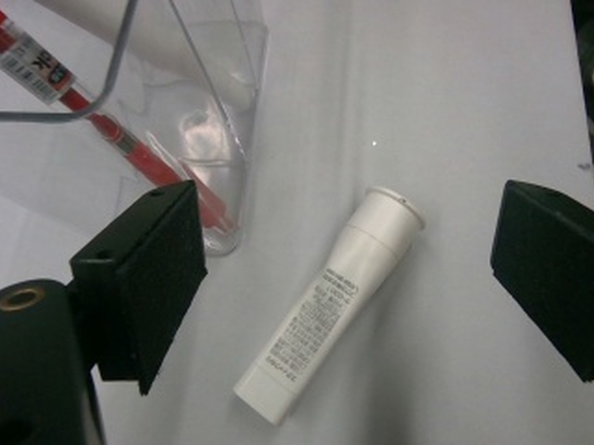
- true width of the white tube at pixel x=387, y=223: 18 millimetres.
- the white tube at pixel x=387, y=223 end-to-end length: 88 millimetres.
